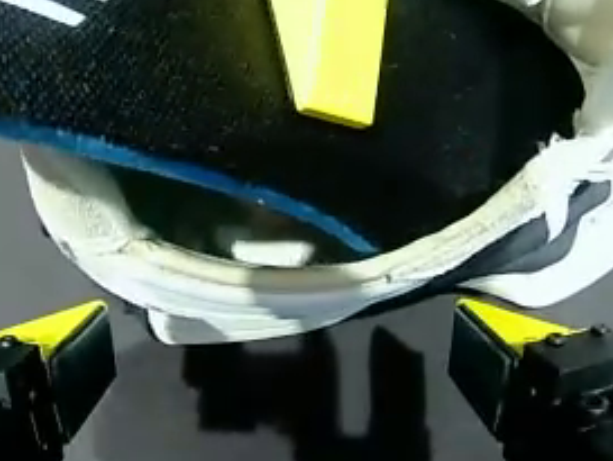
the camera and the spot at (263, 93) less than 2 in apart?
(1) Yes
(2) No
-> 2
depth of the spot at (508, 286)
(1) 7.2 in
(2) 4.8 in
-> 1
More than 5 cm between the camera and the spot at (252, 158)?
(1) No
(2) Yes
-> 2
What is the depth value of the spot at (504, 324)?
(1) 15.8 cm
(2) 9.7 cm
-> 2
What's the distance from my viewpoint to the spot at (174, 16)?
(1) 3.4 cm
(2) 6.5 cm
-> 2
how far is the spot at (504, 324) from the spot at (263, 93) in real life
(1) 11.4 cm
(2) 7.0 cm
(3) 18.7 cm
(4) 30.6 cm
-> 2
